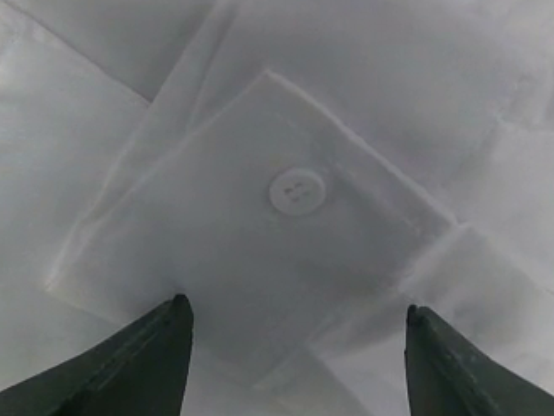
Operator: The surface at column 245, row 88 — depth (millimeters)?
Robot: 131mm
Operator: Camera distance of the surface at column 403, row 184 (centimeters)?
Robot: 14.8cm
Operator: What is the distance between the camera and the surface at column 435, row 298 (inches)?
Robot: 6.4in
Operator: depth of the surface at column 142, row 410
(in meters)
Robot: 0.115m
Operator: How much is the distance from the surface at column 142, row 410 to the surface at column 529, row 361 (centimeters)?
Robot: 11.3cm
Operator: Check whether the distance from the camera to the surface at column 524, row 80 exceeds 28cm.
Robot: Nope
